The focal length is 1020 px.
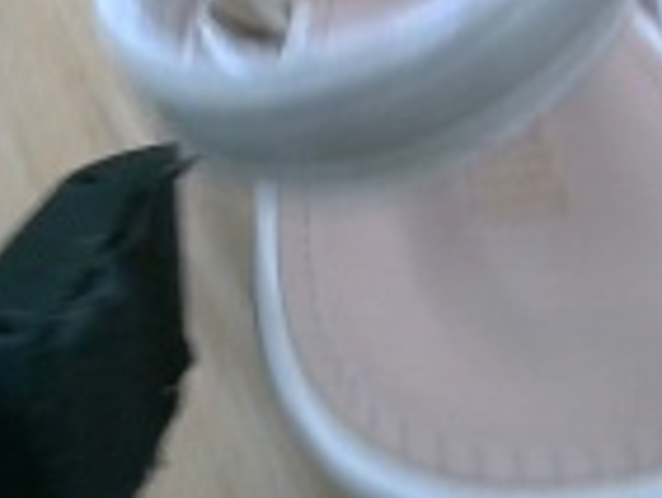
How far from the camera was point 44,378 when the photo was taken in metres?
0.07

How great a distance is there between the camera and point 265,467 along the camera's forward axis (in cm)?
15.3

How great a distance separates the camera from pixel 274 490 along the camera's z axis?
150 mm

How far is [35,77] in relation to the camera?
200 mm

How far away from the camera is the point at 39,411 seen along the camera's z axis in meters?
0.07

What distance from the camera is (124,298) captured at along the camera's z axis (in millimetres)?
81

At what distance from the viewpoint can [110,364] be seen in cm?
7.8

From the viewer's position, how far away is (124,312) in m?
0.08
